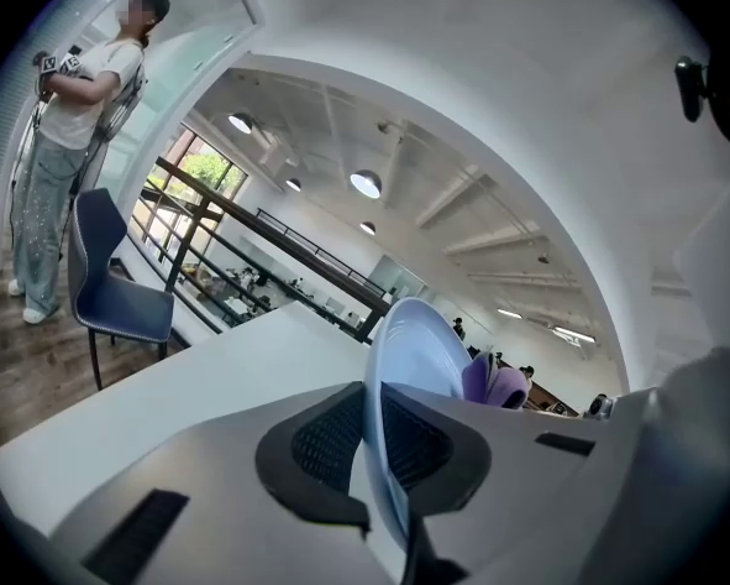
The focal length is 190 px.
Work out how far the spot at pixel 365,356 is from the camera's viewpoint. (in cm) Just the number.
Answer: 81.9
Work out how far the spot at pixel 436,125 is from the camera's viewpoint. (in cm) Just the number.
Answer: 98.9
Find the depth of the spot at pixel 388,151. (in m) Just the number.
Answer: 3.573
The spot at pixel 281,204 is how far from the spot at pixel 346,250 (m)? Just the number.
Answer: 3.023
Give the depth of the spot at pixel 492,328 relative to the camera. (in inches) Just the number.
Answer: 260.2
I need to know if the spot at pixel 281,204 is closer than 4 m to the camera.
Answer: no
